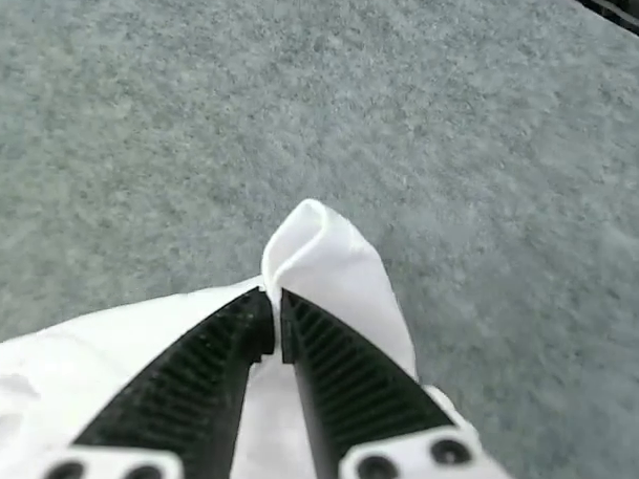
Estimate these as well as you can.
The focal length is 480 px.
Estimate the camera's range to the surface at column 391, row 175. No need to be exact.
18 cm

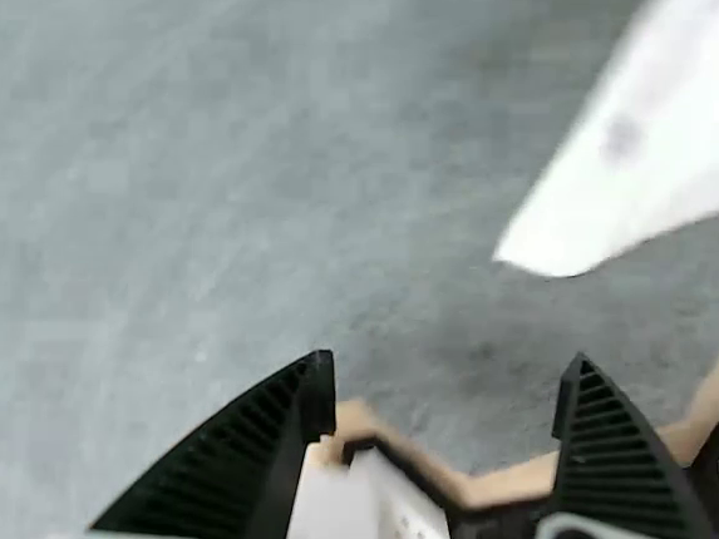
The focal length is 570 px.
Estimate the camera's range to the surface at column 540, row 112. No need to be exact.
19 cm

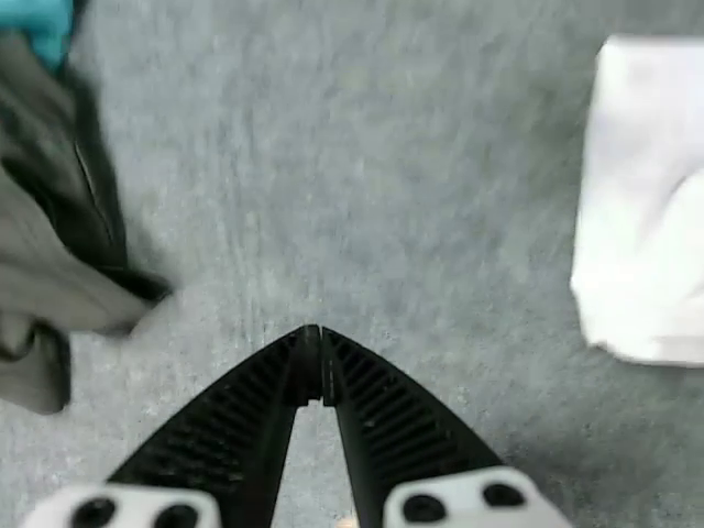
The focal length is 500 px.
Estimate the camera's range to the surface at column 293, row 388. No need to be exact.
12 cm

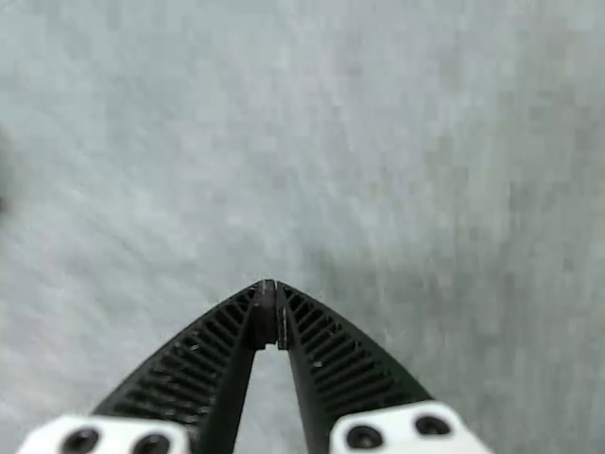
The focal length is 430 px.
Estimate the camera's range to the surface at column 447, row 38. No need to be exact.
17 cm

